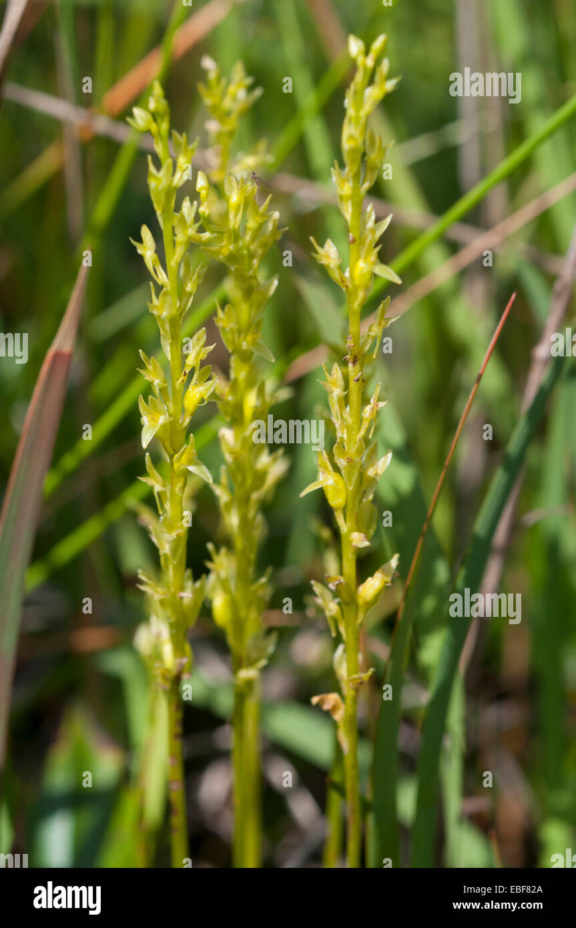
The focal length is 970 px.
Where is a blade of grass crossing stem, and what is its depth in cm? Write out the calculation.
Location: (460, 625)
Edges: (412, 863), (556, 358)
Size in pixels = sqrt((556 - 412)^2 + (863 - 358)^2) = 525 px
Actual size: about 4.8 cm
Distance from the camera = focal length * actual size / size in pixels = 970 * 4.8 / 525 = 8.9 cm
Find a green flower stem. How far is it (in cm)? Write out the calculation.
Location: (173, 438)
Edges: (157, 82), (179, 866)
Size in pixels = sqrt((179 - 157)^2 + (866 - 82)^2) = 784 px
Actual size: about 6.2 cm
Distance from the camera = focal length * actual size / size in pixels = 970 * 6.2 / 784 = 7.7 cm
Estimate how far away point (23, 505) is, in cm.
8.7
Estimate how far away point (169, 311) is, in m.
0.074
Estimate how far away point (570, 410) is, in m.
0.122
